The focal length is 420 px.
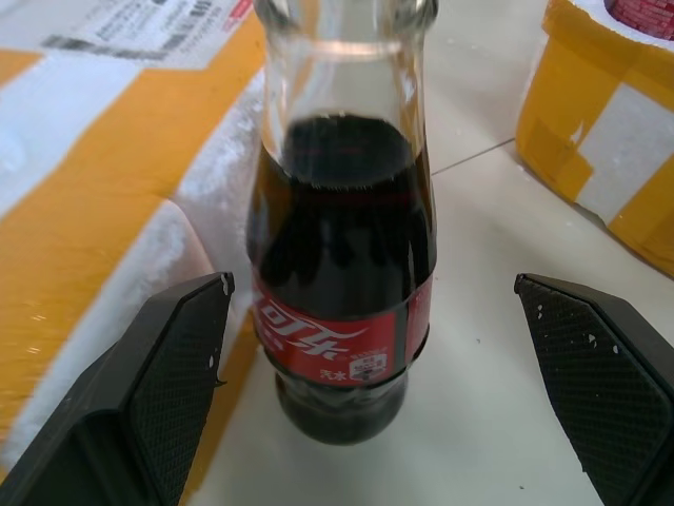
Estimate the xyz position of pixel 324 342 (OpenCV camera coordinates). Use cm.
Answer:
(-0.3, 2.1, 10.2)

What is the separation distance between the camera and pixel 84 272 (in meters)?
0.100

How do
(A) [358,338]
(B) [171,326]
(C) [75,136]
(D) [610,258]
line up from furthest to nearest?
(D) [610,258] → (C) [75,136] → (A) [358,338] → (B) [171,326]

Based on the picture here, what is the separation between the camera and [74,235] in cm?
10.7

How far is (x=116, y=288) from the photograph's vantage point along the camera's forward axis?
9.8cm

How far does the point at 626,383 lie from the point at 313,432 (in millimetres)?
126

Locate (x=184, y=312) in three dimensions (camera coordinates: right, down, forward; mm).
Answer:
(-27, 10, 74)

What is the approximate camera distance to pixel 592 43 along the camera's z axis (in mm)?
198

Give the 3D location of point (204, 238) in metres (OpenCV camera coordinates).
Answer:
(-0.039, -0.005, 0.125)

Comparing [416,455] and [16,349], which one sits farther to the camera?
[416,455]

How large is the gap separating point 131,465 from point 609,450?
76 millimetres

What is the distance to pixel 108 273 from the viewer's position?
10.0 centimetres

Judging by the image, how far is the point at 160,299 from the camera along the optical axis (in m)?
0.078

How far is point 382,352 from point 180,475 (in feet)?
0.180

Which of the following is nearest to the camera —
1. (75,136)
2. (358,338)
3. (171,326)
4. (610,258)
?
(171,326)

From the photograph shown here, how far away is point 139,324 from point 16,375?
38mm

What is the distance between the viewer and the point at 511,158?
0.283m

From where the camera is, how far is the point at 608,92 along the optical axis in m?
0.201

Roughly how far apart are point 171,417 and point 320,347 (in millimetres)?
43

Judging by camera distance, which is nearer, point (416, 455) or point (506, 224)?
point (416, 455)

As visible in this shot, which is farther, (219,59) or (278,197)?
(219,59)

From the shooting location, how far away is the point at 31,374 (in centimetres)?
8.6

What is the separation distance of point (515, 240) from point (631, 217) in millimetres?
59
